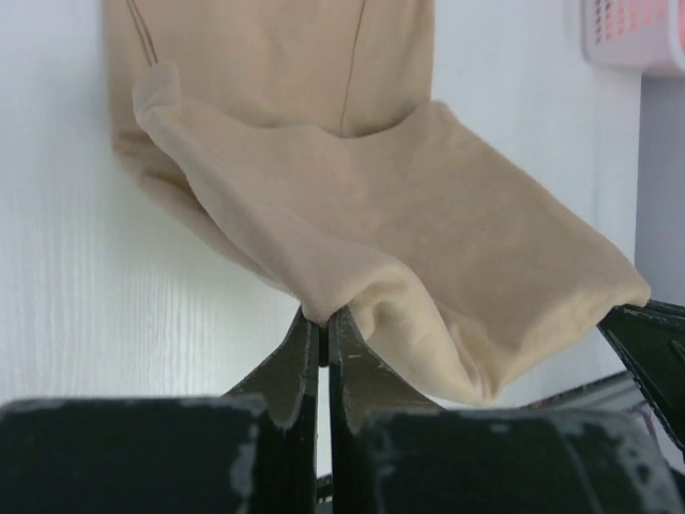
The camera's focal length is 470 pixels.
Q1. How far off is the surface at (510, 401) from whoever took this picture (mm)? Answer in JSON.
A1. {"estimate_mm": 504}

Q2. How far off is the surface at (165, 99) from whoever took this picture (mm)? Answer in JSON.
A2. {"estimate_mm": 244}

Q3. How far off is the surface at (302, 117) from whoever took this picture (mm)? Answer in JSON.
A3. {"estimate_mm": 333}

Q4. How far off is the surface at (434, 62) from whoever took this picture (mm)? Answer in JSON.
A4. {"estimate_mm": 414}

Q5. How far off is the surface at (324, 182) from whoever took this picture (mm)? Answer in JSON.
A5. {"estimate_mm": 310}

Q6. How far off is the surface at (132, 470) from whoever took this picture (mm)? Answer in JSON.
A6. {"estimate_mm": 30}

